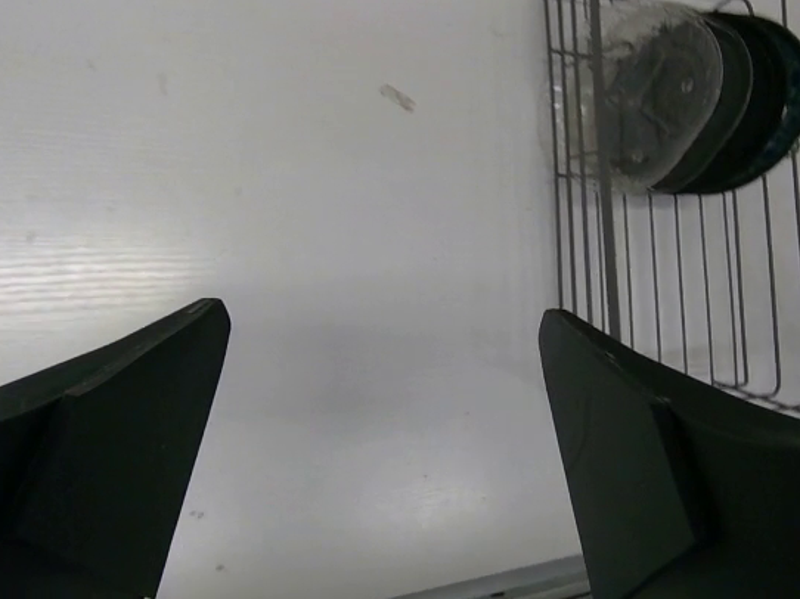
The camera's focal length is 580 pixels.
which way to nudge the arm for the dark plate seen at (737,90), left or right right
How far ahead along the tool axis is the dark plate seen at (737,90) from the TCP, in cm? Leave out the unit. 25.9
